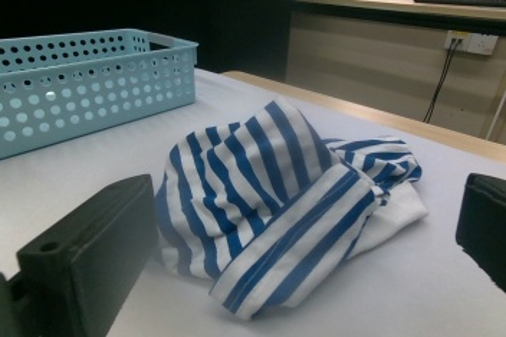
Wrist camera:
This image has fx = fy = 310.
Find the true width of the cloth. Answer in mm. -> It's about 128 mm across.
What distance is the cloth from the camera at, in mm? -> 209 mm, roughly.
